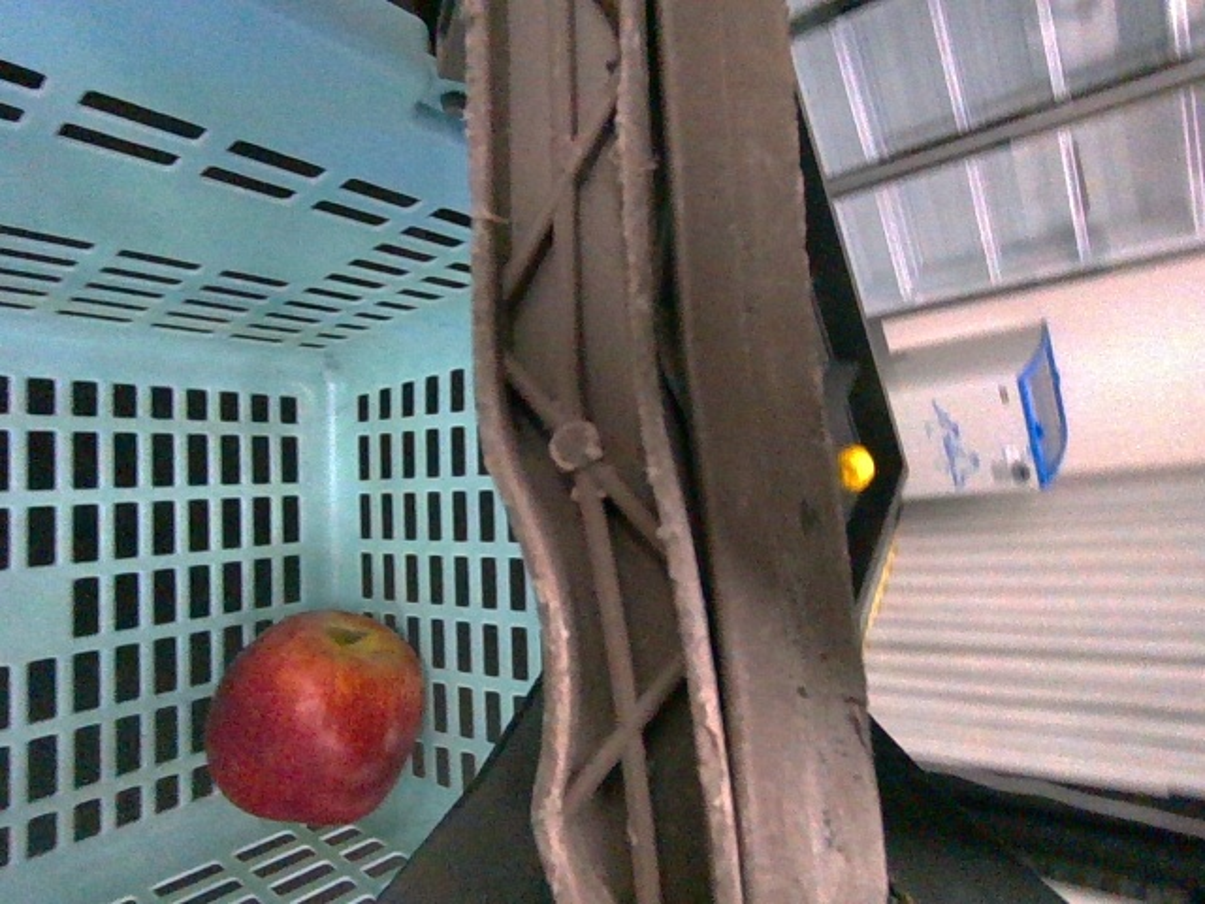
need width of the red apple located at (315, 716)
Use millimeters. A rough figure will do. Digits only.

80

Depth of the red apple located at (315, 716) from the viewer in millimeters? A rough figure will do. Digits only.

280

